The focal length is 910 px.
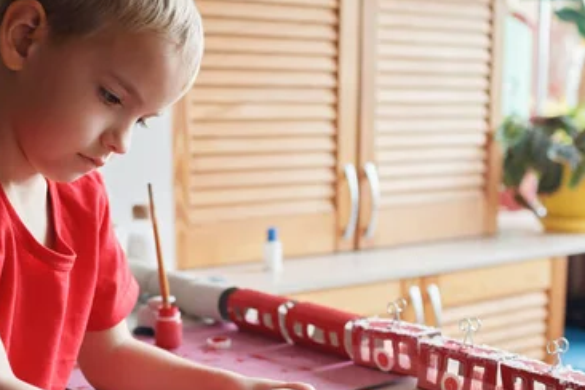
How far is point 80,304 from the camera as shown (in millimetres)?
999

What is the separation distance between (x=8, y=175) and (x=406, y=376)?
54 cm

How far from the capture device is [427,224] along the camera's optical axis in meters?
2.34

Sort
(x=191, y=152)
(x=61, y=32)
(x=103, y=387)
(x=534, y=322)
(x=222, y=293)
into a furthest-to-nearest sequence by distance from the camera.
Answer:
(x=534, y=322) → (x=191, y=152) → (x=222, y=293) → (x=103, y=387) → (x=61, y=32)

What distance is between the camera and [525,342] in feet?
7.88

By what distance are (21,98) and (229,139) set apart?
1053 millimetres

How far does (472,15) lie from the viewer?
7.74 ft

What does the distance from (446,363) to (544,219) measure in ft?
5.16

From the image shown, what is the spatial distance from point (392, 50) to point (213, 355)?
1.18 m

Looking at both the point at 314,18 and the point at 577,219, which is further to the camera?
the point at 577,219

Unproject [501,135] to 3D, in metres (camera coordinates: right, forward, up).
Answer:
(0.56, 2.47, 0.16)

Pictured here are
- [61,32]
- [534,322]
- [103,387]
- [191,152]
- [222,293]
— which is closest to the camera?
[61,32]

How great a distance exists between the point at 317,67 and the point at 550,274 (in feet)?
2.86

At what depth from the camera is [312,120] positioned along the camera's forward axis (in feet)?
6.77

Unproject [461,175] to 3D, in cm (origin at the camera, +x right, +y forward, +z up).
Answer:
(44, 241, 5)

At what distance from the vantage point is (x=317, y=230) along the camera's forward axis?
6.93 feet

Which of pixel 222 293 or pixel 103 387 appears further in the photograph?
pixel 222 293

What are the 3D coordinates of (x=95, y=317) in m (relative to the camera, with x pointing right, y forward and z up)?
(-0.23, 1.06, -0.14)

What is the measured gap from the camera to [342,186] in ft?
7.01

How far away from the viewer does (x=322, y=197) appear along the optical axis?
2113mm

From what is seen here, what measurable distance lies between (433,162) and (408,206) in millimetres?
140

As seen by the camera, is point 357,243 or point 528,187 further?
point 528,187

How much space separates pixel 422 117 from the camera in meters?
2.29
